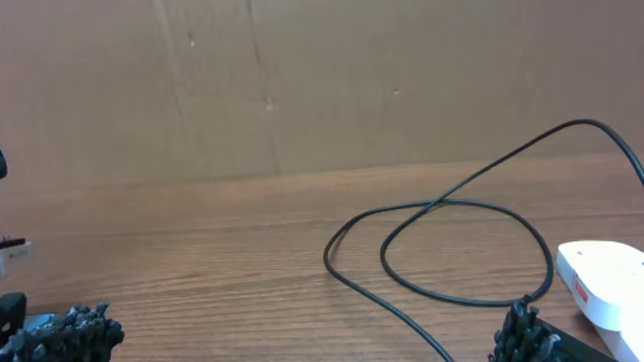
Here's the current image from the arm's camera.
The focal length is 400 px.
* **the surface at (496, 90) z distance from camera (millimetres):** 561
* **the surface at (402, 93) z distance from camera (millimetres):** 581
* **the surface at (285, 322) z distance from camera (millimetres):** 357
